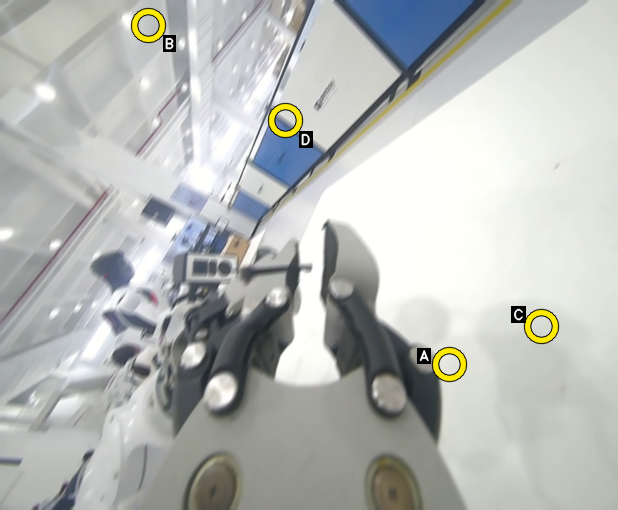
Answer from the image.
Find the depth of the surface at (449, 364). about 0.19 m
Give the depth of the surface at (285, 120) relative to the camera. about 2.51 m
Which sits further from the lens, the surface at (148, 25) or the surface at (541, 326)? the surface at (148, 25)
